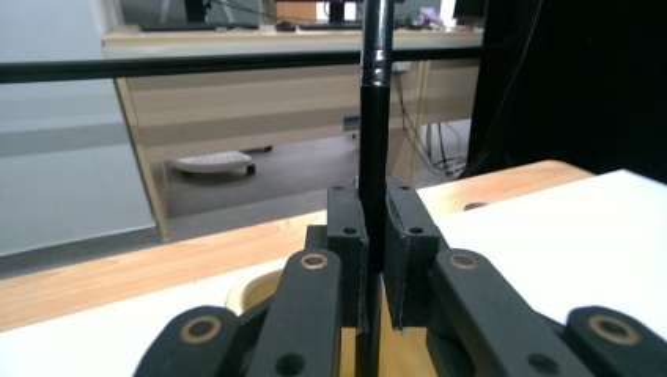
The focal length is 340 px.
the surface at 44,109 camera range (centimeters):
103.1
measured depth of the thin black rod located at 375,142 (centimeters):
9.4
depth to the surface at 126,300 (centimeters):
27.6
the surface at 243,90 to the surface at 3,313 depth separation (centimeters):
98.4
